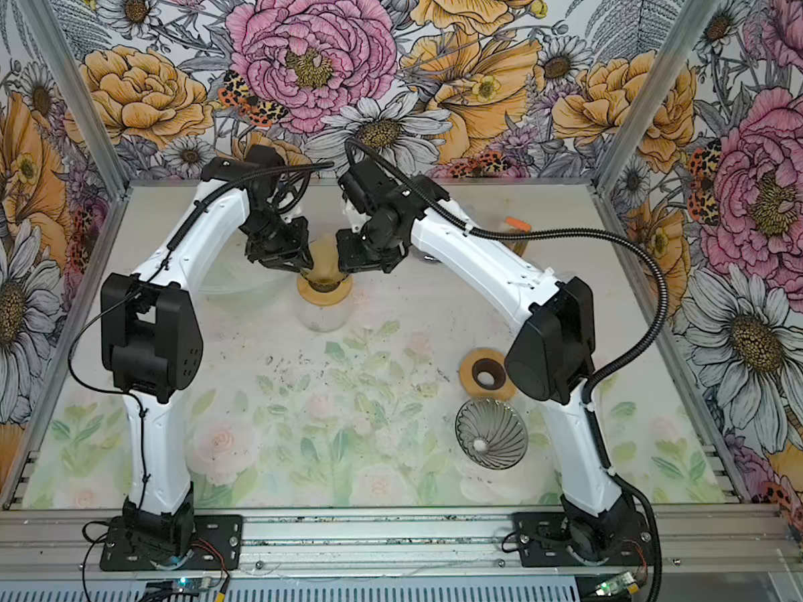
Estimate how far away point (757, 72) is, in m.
0.84
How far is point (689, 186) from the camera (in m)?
0.99
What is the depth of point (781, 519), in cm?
78.1
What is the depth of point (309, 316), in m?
1.00
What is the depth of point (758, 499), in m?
0.82
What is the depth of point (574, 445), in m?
0.61
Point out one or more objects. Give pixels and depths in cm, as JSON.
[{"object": "clear glass carafe", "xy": [322, 319], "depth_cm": 100.5}, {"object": "aluminium front rail", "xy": [757, 540], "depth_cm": 76.5}, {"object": "grey glass dripper", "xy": [491, 430], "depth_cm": 82.9}]
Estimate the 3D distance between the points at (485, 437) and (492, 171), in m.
0.67
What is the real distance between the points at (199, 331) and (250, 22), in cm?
65.5
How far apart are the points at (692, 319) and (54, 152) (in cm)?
129.0
